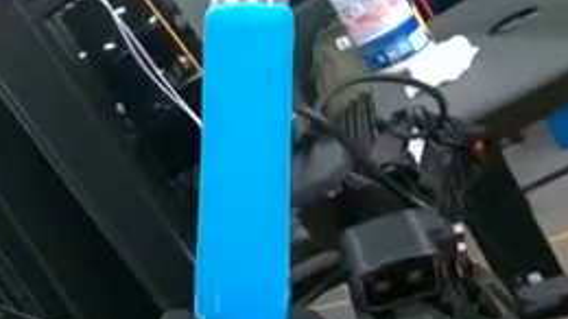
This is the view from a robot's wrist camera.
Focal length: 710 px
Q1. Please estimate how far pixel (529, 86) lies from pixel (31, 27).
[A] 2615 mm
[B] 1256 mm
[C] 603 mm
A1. A

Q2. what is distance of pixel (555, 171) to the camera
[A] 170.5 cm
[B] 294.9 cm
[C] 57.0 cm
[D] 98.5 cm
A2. B

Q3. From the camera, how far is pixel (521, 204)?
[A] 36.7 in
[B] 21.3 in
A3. A

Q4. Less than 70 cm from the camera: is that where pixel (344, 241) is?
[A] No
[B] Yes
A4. B

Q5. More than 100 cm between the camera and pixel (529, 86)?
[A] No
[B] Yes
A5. A

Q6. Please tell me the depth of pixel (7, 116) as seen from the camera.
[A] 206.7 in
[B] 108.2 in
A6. B

